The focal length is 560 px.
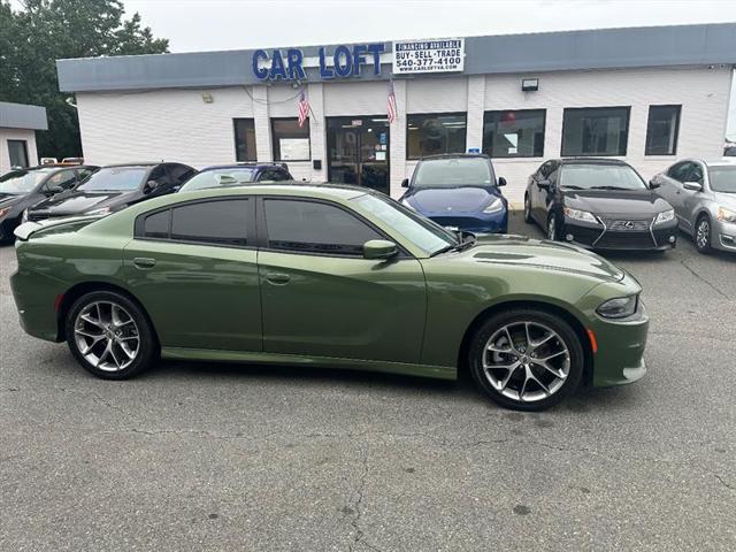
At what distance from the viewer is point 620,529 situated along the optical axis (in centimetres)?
258

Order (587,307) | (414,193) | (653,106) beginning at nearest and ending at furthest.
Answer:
1. (587,307)
2. (414,193)
3. (653,106)

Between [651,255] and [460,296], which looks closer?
[460,296]

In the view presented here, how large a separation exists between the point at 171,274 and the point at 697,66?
14.9m

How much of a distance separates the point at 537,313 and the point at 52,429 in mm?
3234

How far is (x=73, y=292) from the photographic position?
4441 millimetres

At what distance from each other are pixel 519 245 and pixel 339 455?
87.2 inches

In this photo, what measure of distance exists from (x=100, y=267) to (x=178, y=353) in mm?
889

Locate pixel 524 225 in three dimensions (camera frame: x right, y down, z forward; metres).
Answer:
(3.43, -1.09, 12.27)

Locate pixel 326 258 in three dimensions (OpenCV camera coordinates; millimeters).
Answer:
(-298, -127, 3986)

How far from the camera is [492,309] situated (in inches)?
149

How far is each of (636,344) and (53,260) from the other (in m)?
4.34

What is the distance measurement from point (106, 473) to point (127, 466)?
0.36ft

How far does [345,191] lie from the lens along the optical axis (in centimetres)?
442

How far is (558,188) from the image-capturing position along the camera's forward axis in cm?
968

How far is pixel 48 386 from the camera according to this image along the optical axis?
429 cm

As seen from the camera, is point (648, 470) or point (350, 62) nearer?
point (648, 470)

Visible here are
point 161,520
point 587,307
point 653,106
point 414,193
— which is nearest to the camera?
point 161,520

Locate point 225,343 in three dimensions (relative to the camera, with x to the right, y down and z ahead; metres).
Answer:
(-1.07, 0.51, 4.22)

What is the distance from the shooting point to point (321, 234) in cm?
408

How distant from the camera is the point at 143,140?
56.0ft

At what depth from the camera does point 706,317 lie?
594 centimetres

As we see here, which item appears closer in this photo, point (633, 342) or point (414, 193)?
point (633, 342)
